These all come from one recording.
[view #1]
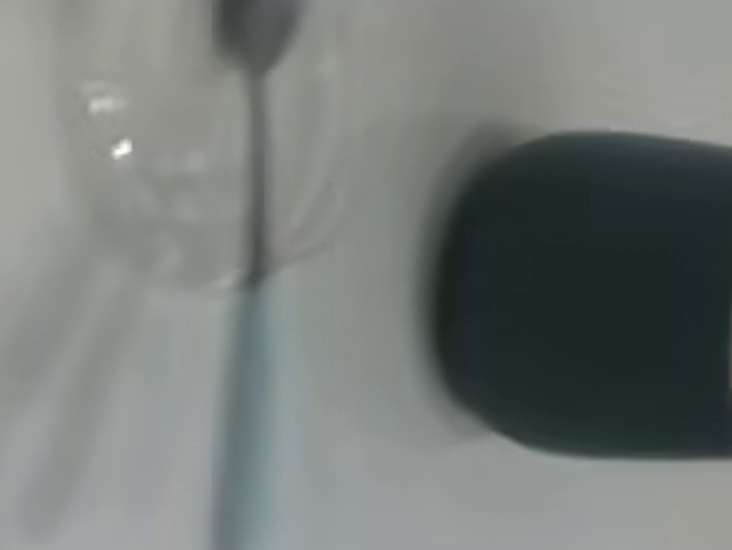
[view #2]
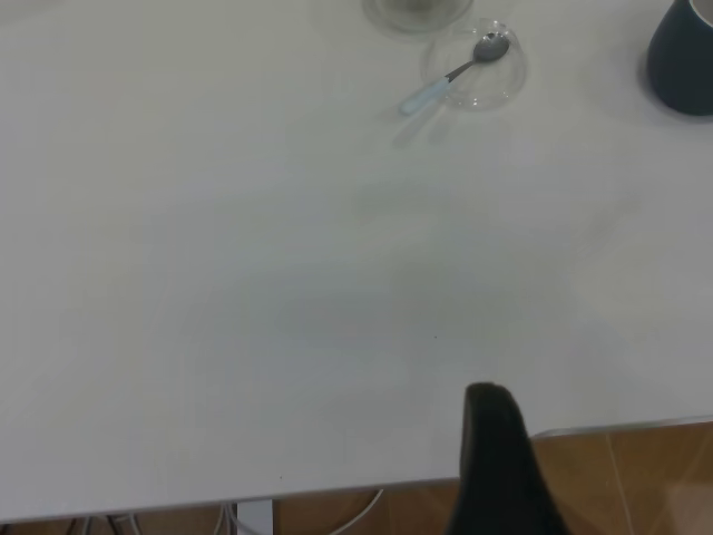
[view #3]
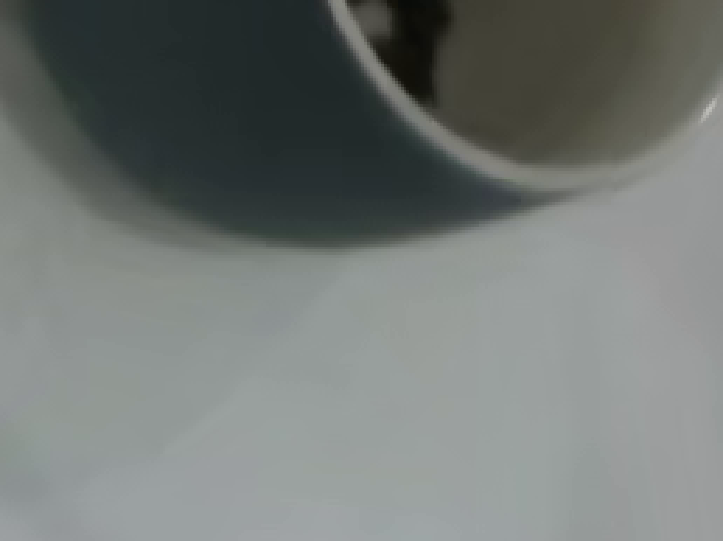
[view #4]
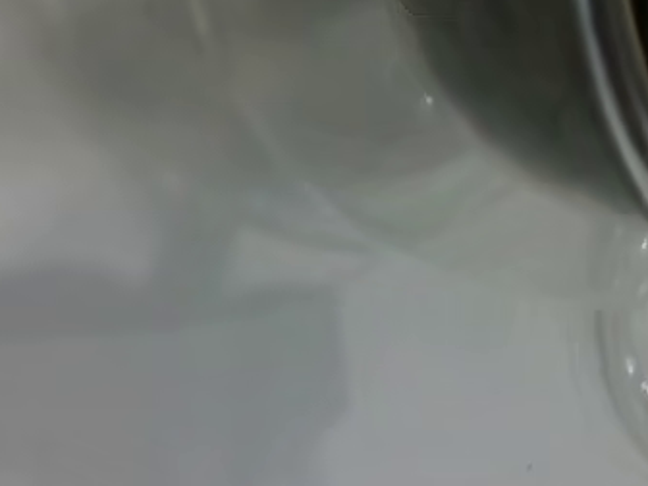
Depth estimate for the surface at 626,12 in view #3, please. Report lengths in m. 0.271
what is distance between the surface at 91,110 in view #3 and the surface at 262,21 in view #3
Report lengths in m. 0.074
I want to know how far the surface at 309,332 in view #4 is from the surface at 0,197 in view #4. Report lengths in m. 0.054
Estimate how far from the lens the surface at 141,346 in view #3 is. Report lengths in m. 0.301
